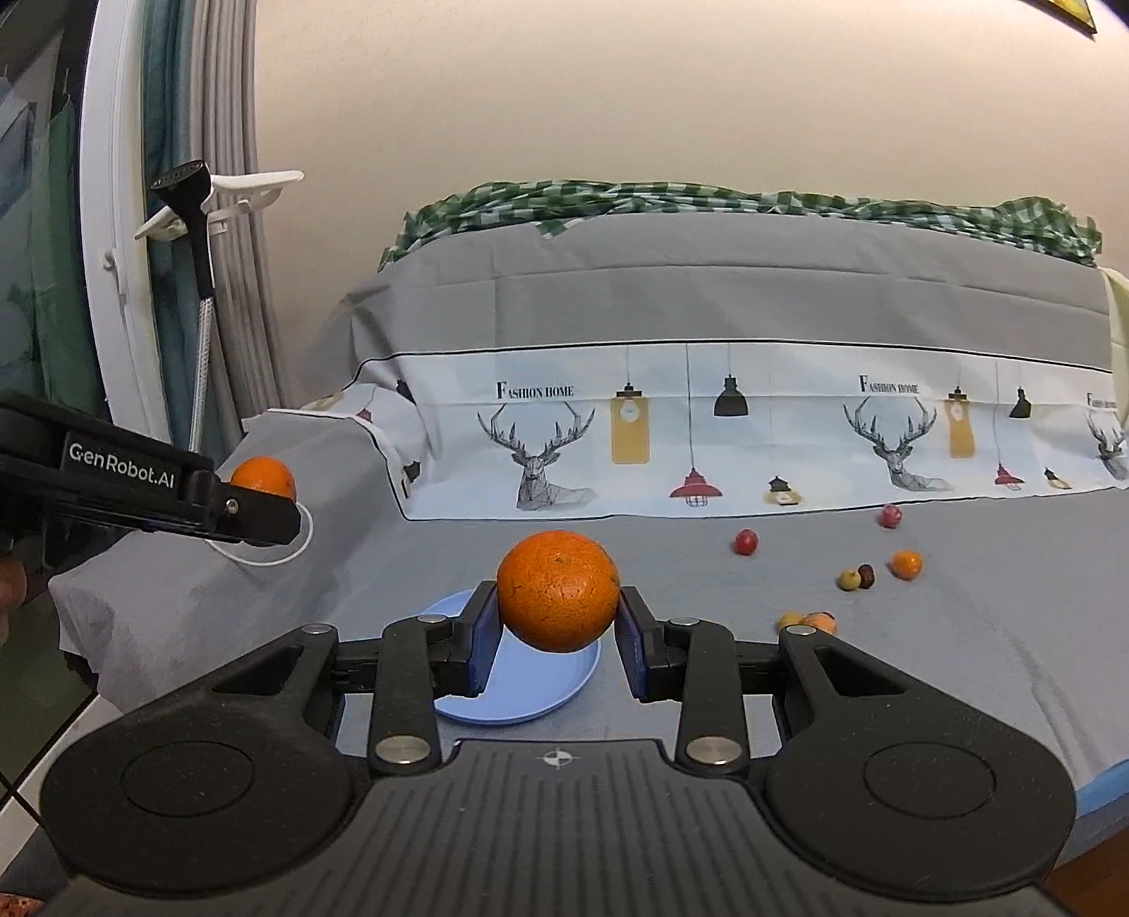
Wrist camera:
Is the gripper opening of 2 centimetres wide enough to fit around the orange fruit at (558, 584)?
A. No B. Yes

A

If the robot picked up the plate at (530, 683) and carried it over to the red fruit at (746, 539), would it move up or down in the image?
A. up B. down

A

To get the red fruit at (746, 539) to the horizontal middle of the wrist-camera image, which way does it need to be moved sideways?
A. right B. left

B

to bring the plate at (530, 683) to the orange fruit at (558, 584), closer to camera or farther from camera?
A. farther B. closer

B

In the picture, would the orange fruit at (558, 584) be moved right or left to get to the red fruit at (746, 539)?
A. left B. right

B

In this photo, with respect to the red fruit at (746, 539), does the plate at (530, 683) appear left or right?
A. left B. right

A

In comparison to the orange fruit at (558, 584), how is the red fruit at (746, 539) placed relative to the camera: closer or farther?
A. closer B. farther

B

